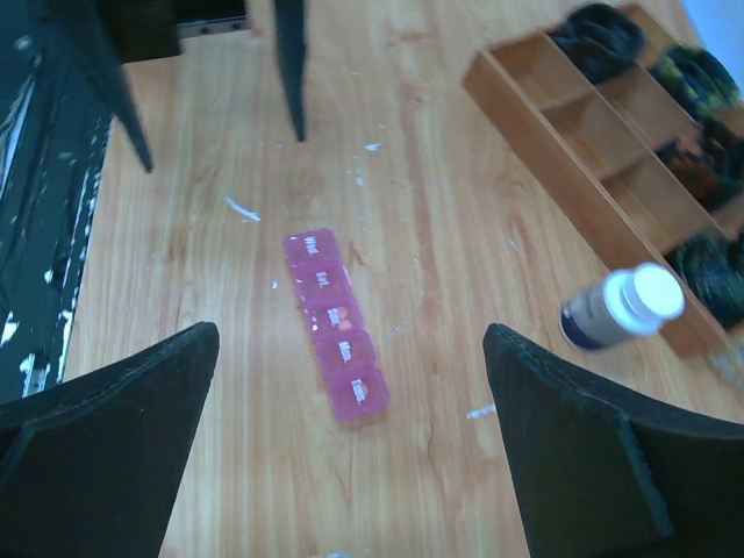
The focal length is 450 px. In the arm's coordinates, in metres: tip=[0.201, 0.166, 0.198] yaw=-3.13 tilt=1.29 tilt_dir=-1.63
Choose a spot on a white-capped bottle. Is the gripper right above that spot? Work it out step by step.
White-capped bottle: pixel (629, 307)
Going straight down, the gripper lands at: (293, 408)
Error right in the picture ≈ 0.227 m
Error up in the picture ≈ 0.068 m
Picture right, in the arm's axes = (cos(yaw), sin(yaw)) = (cos(-3.13), sin(-3.13)) = (-1.000, -0.012)
Picture up, in the arm's axes = (-sin(yaw), cos(yaw)) = (0.012, -1.000)
Move = error right * picture right + error up * picture up = 0.227 * (-1.000, -0.012) + 0.068 * (0.012, -1.000) = (-0.226, -0.071) m
Target = tip + move = (0.201, 0.166) + (-0.226, -0.071) = (-0.025, 0.095) m
Length of the move = sqrt((-0.226)^2 + (-0.071)^2) = 0.237 m
Lined up (within 0.02 m)? 0.237 >= 0.02, so no
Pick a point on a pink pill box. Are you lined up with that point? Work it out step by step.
Pink pill box: pixel (363, 394)
Going straight down, the gripper lands at: (293, 408)
Error right in the picture ≈ 0.044 m
Error up in the picture ≈ 0.008 m
Picture right, in the arm's axes = (cos(yaw), sin(yaw)) = (cos(-3.13), sin(-3.13)) = (-1.000, -0.012)
Picture up, in the arm's axes = (-sin(yaw), cos(yaw)) = (0.012, -1.000)
Move = error right * picture right + error up * picture up = 0.044 * (-1.000, -0.012) + 0.008 * (0.012, -1.000) = (-0.044, -0.009) m
Target = tip + move = (0.201, 0.166) + (-0.044, -0.009) = (0.157, 0.157) m
Length of the move = sqrt((-0.044)^2 + (-0.009)^2) = 0.045 m
Lined up (within 0.02 m)? 0.045 >= 0.02, so no
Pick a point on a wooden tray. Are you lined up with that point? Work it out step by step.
Wooden tray: pixel (587, 140)
Going straight down, the gripper lands at: (293, 408)
Error right in the picture ≈ 0.290 m
Error up in the picture ≈ 0.286 m
Picture right, in the arm's axes = (cos(yaw), sin(yaw)) = (cos(-3.13), sin(-3.13)) = (-1.000, -0.012)
Picture up, in the arm's axes = (-sin(yaw), cos(yaw)) = (0.012, -1.000)
Move = error right * picture right + error up * picture up = 0.290 * (-1.000, -0.012) + 0.286 * (0.012, -1.000) = (-0.287, -0.289) m
Target = tip + move = (0.201, 0.166) + (-0.287, -0.289) = (-0.086, -0.123) m
Length of the move = sqrt((-0.287)^2 + (-0.289)^2) = 0.407 m
Lined up (within 0.02 m)? 0.407 >= 0.02, so no
